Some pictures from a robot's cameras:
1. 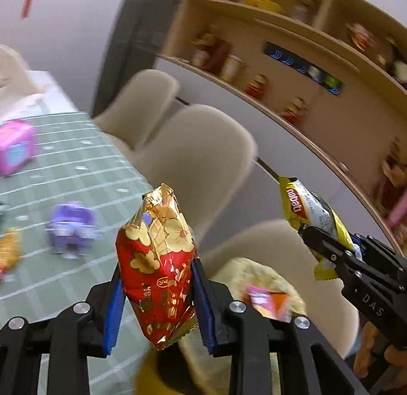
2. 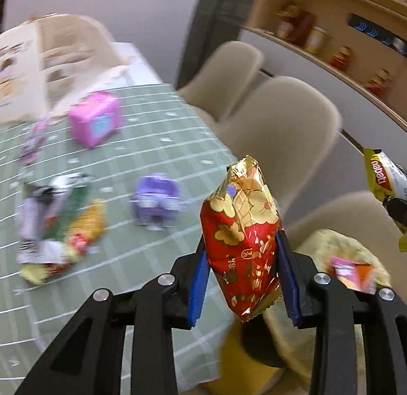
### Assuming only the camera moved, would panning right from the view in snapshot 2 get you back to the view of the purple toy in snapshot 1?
yes

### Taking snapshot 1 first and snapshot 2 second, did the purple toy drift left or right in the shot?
right

